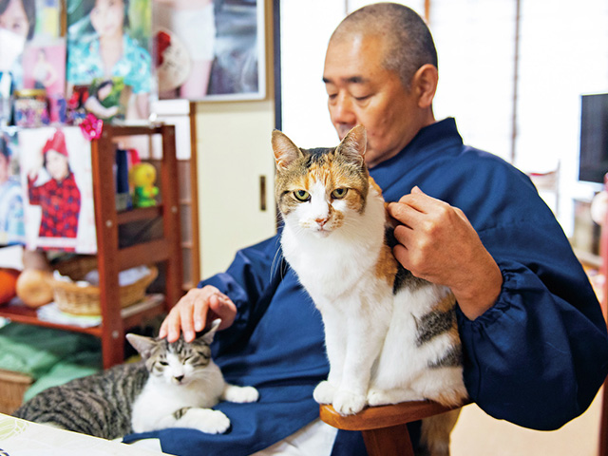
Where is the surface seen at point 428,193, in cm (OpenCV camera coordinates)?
(27, -7, 105)

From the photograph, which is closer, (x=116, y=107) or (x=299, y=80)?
(x=116, y=107)

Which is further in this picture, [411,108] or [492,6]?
[492,6]

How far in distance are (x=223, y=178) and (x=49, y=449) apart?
6.09ft

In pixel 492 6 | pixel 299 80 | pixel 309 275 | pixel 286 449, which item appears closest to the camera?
pixel 309 275

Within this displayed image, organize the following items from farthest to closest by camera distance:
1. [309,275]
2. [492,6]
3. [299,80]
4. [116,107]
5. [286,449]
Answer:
[492,6]
[299,80]
[116,107]
[286,449]
[309,275]

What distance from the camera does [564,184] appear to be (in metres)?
4.45

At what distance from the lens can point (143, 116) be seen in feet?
7.81

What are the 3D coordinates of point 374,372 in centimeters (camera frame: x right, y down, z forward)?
(12, 25, 85)

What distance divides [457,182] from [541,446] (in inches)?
57.2

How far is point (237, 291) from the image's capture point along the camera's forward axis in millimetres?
1262

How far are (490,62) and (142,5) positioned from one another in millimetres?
3267

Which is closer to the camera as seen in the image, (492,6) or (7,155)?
(7,155)

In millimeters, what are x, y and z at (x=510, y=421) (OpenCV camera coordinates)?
(368, 344, 870)

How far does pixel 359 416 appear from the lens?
0.79m

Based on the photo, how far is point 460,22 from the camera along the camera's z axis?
4.37m

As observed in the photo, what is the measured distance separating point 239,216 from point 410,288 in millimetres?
1721

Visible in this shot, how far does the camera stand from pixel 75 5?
2.36 metres

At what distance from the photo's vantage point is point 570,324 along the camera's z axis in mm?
842

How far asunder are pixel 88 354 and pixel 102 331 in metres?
0.32

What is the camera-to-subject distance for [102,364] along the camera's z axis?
219 centimetres

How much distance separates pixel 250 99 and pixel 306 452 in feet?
5.59

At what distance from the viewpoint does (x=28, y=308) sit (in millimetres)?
2244
